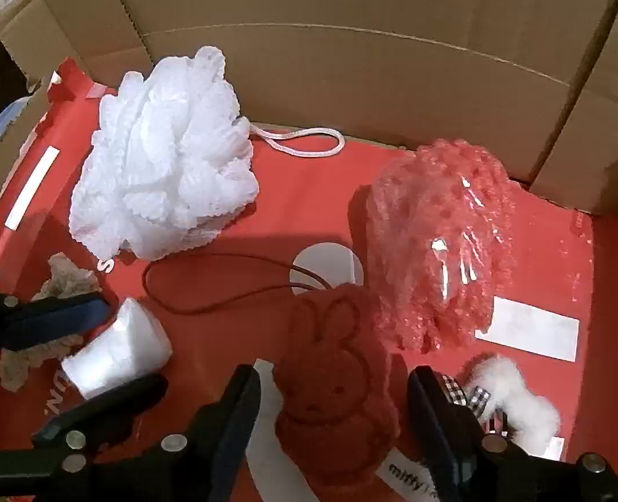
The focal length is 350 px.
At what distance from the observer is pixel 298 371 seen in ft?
0.356

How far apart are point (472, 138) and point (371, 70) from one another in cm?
5.5

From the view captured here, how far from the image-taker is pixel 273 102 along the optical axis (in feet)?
0.572

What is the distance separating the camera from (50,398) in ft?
0.465

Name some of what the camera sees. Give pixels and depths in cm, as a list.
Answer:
- red rabbit-shaped sponge (335, 395): 10.1 cm
- white roll (117, 349): 12.7 cm
- white fluffy bow (512, 400): 10.8 cm

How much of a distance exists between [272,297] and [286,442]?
6.3 centimetres

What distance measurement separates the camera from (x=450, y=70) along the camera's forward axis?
0.395 ft

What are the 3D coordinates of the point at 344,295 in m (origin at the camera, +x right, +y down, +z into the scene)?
(0.012, 0.016, 0.122)

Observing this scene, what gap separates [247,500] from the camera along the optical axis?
0.113m

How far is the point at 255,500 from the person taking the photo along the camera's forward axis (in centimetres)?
11.3

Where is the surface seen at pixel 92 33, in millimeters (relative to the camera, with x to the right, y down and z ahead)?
(-130, -132, 151)

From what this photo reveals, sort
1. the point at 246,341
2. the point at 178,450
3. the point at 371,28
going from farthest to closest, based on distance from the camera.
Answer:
the point at 246,341 > the point at 371,28 > the point at 178,450

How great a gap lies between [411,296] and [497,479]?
0.200 ft

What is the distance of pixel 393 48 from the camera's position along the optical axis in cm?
12.3

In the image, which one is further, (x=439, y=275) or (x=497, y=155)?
(x=497, y=155)

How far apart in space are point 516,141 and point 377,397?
125 millimetres

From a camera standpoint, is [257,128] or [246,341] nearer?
[246,341]

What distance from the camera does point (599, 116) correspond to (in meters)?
0.099
